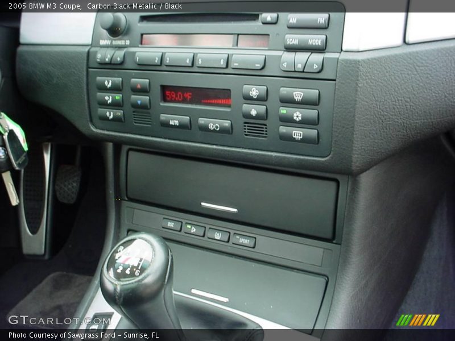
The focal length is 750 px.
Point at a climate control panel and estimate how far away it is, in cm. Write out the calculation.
Pixel: (216, 109)
Opposite edges: (90, 98), (331, 120)
Size in the image = sqrt((331 - 90)^2 + (120 - 98)^2) = 242 px
Actual size: about 22.5 cm
Distance = focal length * actual size / size in the image = 750 * 22.5 / 242 = 69.7 cm
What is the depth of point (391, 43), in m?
0.631
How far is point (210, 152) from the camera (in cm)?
71.7
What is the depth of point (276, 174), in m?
0.716
